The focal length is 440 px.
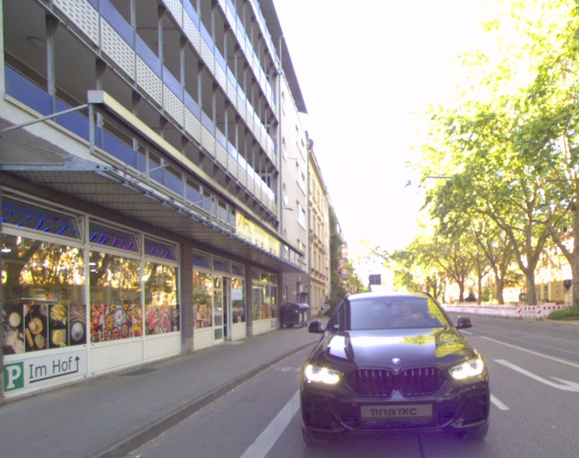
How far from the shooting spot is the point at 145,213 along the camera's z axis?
889cm

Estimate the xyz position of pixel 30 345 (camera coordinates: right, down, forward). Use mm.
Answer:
(-3716, 1796, 7463)

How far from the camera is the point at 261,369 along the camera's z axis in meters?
10.6

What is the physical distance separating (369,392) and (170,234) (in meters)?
8.45

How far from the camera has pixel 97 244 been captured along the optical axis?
10.9m

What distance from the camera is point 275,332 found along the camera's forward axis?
22294 millimetres

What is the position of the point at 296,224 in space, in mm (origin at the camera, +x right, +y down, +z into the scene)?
(850, -245, 31287)

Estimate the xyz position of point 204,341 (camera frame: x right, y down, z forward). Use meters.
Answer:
(-2.43, 3.45, 14.02)

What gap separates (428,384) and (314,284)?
119 ft

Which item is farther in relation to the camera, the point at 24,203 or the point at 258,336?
the point at 258,336

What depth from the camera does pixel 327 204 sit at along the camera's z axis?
54689mm

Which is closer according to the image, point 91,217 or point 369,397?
point 369,397

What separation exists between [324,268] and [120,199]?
1677 inches

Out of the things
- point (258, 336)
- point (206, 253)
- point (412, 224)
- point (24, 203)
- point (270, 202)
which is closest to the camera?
point (24, 203)

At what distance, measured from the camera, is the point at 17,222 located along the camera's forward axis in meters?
8.86

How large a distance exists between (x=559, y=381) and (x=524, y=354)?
4.21 meters

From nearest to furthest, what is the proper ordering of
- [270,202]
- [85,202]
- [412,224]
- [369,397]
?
[369,397] < [85,202] < [270,202] < [412,224]

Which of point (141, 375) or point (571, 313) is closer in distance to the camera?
point (141, 375)

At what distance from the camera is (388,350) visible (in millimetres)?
4550

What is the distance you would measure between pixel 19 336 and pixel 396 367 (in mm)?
5881

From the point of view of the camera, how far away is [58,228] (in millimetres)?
9910

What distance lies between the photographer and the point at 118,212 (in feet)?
30.3

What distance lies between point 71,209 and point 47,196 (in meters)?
0.70
